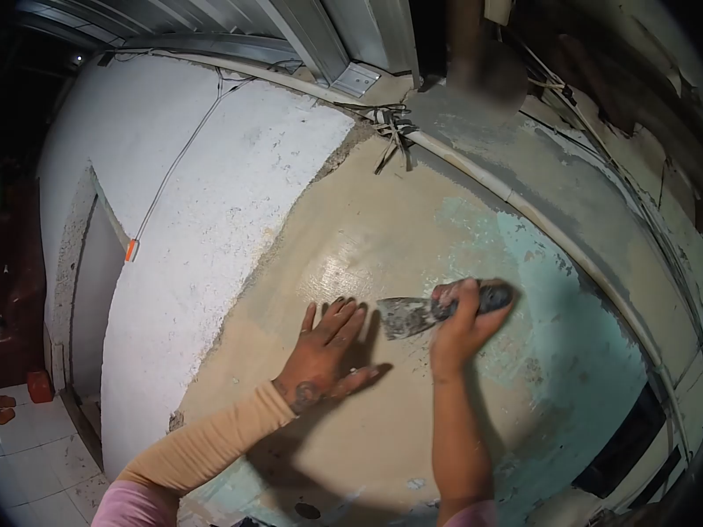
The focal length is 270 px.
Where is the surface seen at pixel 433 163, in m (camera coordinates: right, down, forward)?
(0.133, -0.161, 0.406)

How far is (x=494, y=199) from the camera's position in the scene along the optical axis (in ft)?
1.255

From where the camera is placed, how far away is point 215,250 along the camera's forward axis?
481mm

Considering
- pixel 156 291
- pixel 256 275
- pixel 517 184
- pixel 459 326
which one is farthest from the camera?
pixel 156 291

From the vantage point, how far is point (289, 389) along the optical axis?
0.975 feet

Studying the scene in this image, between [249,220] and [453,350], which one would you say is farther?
[249,220]

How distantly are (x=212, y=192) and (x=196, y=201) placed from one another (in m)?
0.051

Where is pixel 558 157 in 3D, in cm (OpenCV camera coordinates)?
(38.2, -19.4, 36.0)

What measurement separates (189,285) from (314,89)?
1.533ft

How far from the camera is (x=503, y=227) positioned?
0.380 meters

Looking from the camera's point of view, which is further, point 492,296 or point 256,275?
point 256,275

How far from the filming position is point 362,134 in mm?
431

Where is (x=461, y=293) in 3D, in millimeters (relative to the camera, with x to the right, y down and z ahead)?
(126, 34, 289)

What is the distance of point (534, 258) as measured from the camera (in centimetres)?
36.8

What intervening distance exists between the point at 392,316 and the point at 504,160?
324 millimetres

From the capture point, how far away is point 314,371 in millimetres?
302

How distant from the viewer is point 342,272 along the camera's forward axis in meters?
0.424

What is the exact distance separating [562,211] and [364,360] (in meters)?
0.431

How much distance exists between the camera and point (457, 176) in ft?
1.307

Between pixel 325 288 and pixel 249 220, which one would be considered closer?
pixel 325 288

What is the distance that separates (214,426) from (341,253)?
31.3cm

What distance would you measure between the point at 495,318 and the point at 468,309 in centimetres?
3.9

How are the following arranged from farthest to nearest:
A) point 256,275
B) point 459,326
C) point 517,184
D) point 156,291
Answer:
point 156,291
point 256,275
point 517,184
point 459,326
